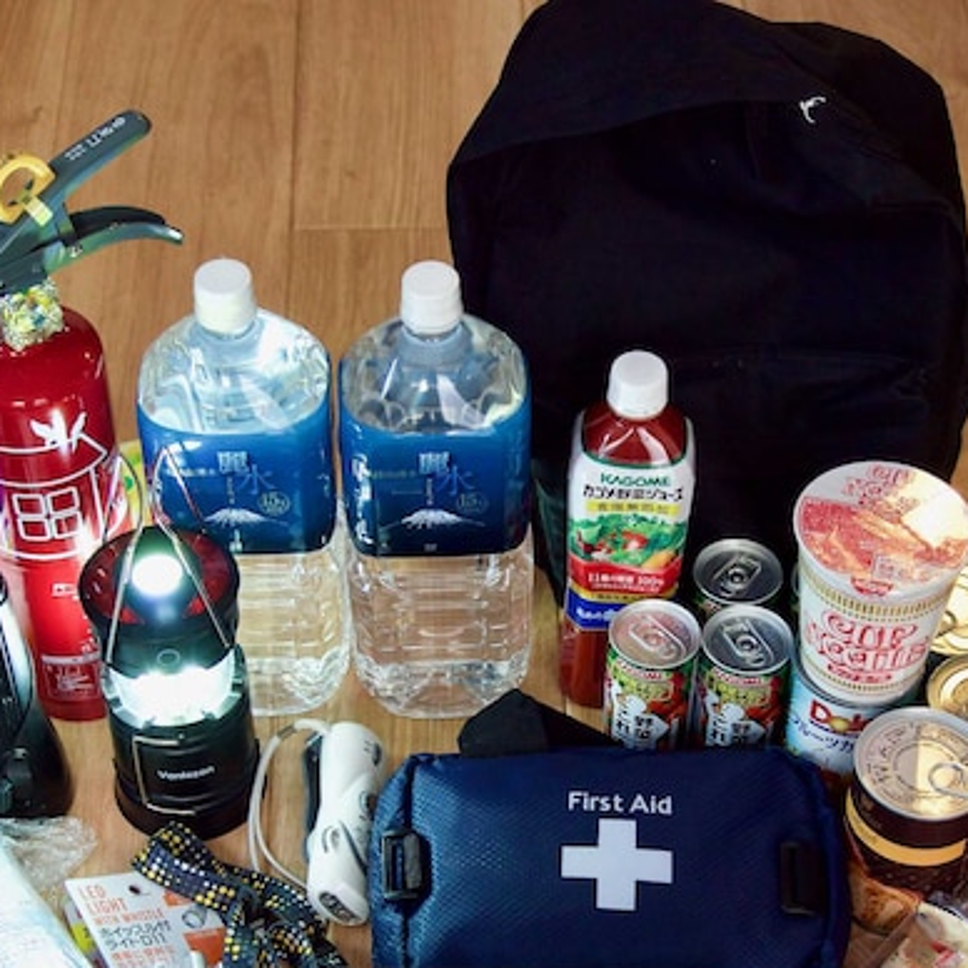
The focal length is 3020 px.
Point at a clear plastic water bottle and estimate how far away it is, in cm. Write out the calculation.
Pixel: (255, 475)
Endpoints: (205, 265), (310, 704)
Size in the image = √((310 − 205)² + (704 − 265)²) = 451 px
Actual size ≈ 24.2 cm
Distance from the camera = focal length × actual size ÷ size in the image = 3020 × 24.2 ÷ 451 = 162.0 cm
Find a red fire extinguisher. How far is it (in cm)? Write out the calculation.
Pixel: (43, 405)
Endpoints: (33, 155), (53, 714)
Size in the image = √((53 − 33)² + (714 − 155)²) = 559 px
Actual size ≈ 29.3 cm
Distance from the camera = focal length × actual size ÷ size in the image = 3020 × 29.3 ÷ 559 = 158.3 cm
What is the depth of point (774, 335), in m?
1.652
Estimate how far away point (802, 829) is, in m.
1.585
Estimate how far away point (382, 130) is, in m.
2.050
